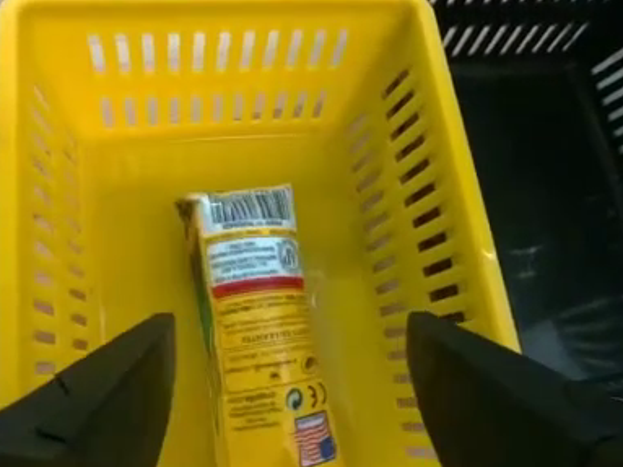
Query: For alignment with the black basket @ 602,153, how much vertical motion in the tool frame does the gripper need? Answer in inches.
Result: up: 0.7 in
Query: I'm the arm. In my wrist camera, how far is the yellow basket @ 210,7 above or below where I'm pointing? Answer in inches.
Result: up: 2.6 in
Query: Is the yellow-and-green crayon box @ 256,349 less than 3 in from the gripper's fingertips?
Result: yep
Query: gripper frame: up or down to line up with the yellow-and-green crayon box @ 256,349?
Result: down
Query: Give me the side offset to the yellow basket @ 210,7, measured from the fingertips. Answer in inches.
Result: left: 0.8 in
